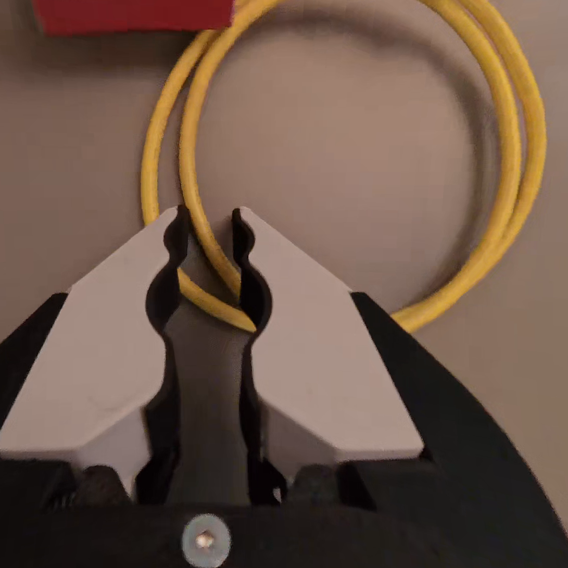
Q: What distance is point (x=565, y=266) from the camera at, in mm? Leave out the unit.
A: 186
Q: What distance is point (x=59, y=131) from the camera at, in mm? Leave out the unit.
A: 138
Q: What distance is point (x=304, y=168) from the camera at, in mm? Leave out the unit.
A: 161
